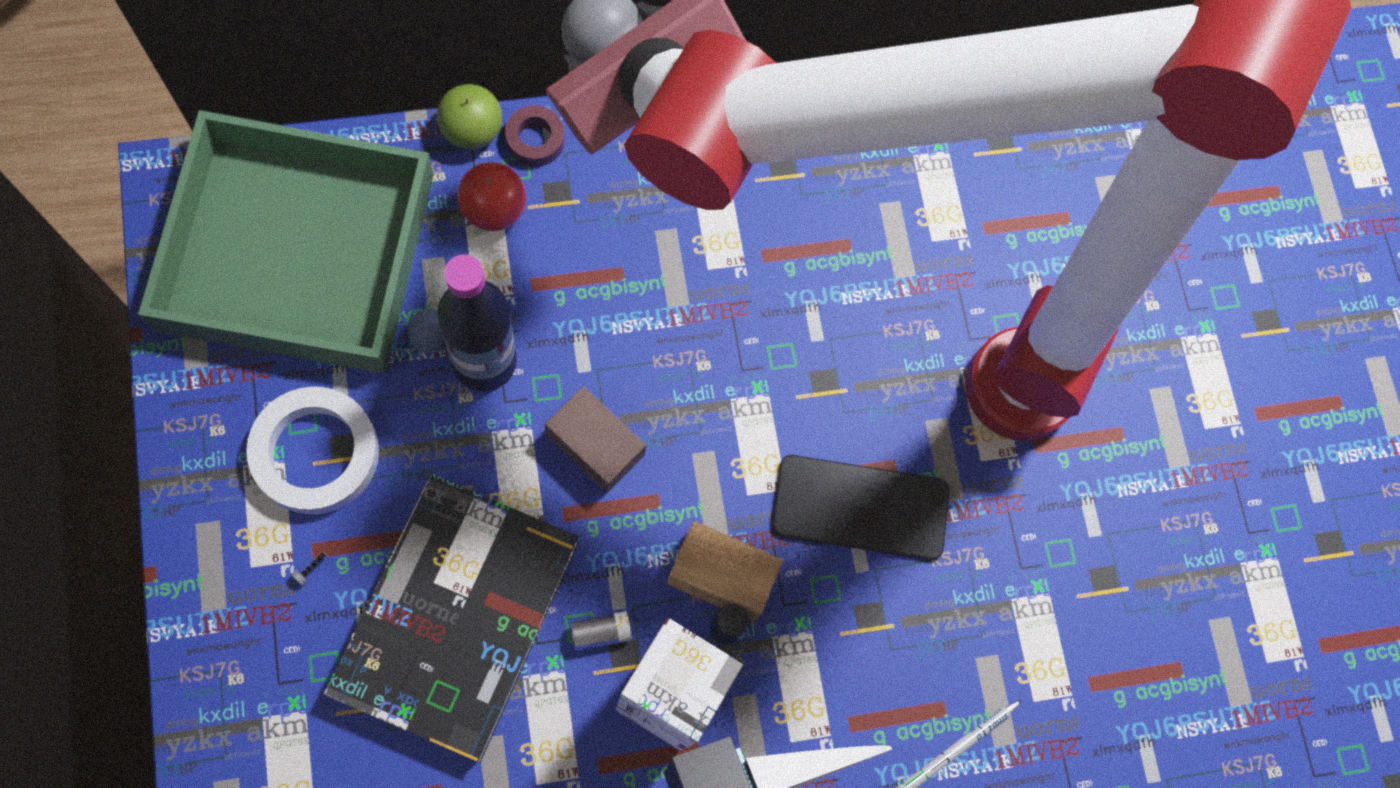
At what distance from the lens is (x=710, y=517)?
1.291 metres

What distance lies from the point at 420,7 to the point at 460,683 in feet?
2.520

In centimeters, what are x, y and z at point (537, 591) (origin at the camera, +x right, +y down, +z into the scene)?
(-14.2, 17.3, 122.9)

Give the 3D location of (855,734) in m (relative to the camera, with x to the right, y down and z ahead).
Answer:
(0.138, 0.303, 1.247)

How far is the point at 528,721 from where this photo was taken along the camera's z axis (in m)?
1.228

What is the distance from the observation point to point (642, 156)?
926 mm

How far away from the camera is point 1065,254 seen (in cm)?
139.2

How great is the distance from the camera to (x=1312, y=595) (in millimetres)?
1315

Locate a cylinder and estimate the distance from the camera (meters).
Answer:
(729,624), 1.189 meters

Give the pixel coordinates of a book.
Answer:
(454, 617)

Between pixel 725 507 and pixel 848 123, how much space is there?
1.683ft

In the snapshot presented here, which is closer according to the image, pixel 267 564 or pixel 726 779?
pixel 726 779

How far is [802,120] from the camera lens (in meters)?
0.875

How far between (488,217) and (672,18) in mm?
352

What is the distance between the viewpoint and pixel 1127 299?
1046mm

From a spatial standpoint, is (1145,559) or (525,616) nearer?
(525,616)

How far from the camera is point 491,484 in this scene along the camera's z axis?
1.283 metres

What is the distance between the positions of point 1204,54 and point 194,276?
3.065 feet
